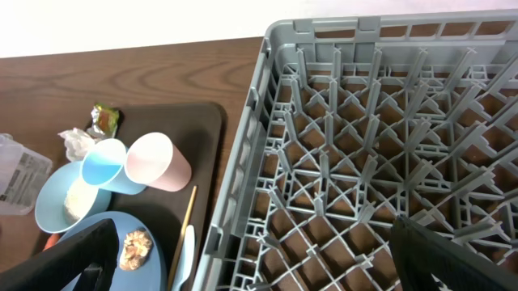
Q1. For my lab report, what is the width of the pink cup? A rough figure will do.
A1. 0.09 metres

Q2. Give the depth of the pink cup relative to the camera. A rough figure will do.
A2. 0.41 metres

